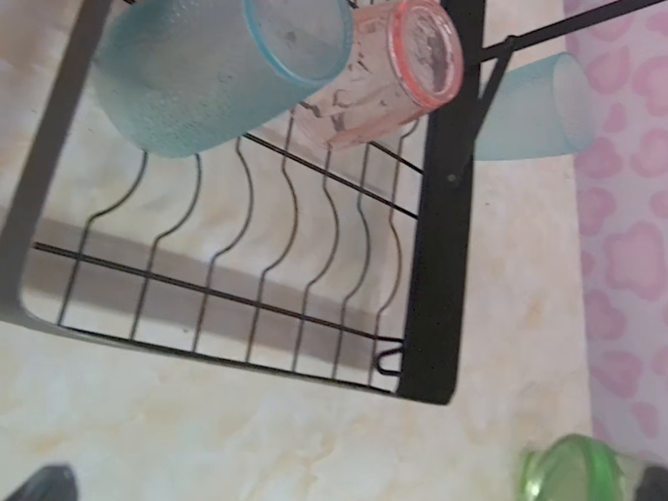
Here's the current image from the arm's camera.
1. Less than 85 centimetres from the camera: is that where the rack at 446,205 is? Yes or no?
Yes
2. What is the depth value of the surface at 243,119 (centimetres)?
25.9 centimetres
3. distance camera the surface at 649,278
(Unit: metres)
0.720 metres
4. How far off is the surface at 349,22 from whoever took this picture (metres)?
0.249 metres
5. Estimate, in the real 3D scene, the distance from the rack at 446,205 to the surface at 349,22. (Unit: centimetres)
21.9 centimetres
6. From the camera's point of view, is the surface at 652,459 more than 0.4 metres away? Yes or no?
Yes
